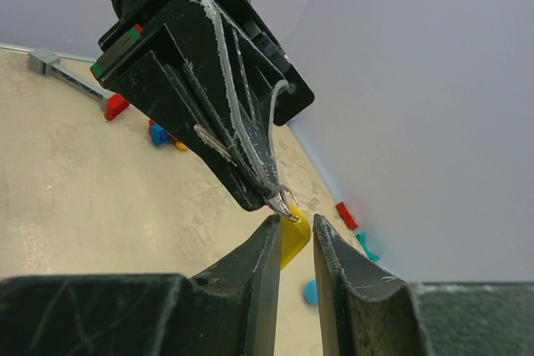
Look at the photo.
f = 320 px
Camera-to-yellow tag at (294, 230) range? 0.151 meters
